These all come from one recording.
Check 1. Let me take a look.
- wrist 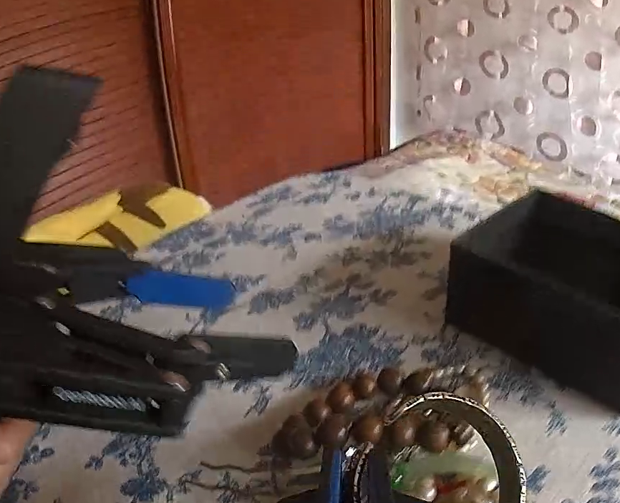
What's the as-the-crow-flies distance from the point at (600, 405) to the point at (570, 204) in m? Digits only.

0.155

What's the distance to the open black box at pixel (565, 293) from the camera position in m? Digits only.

0.187

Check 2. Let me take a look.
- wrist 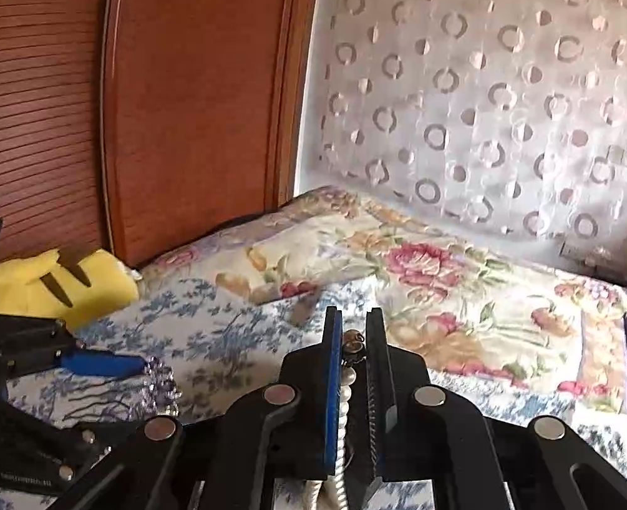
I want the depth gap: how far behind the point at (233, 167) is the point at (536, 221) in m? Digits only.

0.540

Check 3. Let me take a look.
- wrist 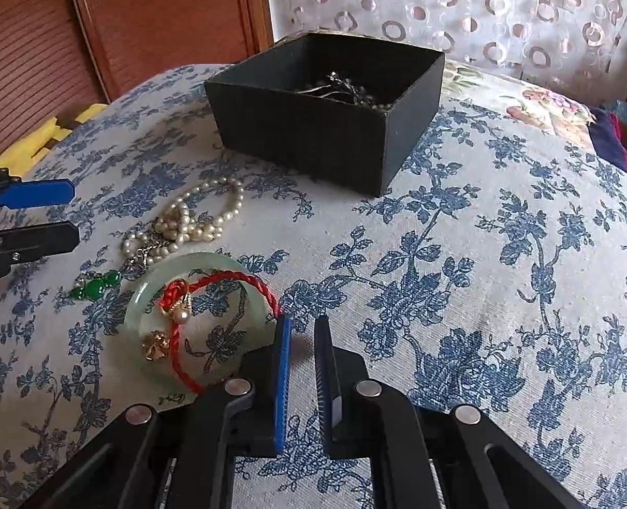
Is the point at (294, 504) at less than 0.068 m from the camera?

no

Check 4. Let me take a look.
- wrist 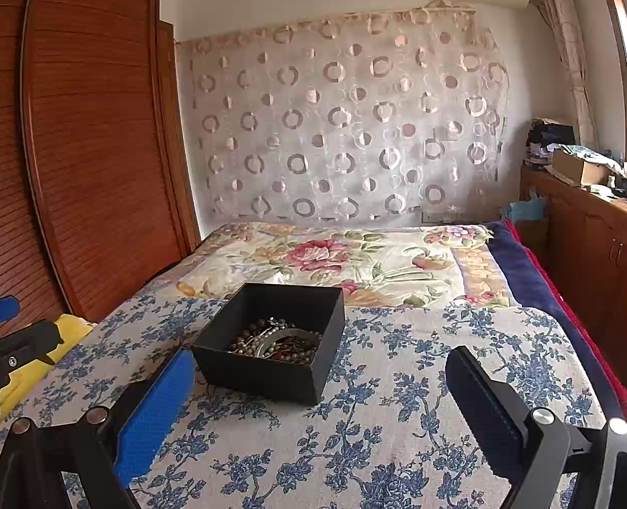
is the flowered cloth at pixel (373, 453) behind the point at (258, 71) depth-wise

no

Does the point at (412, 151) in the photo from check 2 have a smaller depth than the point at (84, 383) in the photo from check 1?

no

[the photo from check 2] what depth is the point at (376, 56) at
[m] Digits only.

2.004

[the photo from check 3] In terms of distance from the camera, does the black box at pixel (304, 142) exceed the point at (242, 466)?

yes

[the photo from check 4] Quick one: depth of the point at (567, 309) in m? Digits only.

0.715

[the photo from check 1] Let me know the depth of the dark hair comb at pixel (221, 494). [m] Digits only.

0.173

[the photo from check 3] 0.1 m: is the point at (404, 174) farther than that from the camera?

yes

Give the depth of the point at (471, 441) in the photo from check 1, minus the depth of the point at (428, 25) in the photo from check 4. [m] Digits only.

-1.401

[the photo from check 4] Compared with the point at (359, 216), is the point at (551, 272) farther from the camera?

no

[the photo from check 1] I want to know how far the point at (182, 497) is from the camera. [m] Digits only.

0.173

